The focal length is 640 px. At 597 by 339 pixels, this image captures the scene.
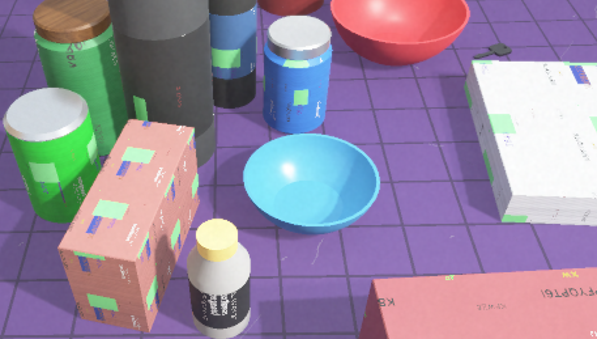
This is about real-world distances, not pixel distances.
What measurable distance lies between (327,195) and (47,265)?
27.2cm

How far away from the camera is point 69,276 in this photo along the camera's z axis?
47.0cm

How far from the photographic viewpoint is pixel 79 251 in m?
0.446

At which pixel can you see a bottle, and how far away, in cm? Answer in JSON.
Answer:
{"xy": [218, 280], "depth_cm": 45.8}

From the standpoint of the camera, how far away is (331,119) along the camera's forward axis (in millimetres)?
723

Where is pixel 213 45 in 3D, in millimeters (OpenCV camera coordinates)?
(-90, -130, 678)

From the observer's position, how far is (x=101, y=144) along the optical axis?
2.108ft

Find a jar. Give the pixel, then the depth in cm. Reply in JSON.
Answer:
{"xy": [295, 73], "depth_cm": 64.2}

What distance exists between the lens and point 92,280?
1.536 ft

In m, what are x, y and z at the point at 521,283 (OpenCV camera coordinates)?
(0.149, 0.077, 0.451)

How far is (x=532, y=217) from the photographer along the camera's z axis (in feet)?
2.024

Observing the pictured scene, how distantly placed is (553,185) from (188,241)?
0.331 metres

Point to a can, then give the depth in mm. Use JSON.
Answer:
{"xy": [54, 151], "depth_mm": 524}

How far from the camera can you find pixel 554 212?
0.612m

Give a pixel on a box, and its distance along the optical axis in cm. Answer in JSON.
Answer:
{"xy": [580, 147], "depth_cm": 64.9}

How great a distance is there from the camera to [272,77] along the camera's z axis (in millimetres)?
657
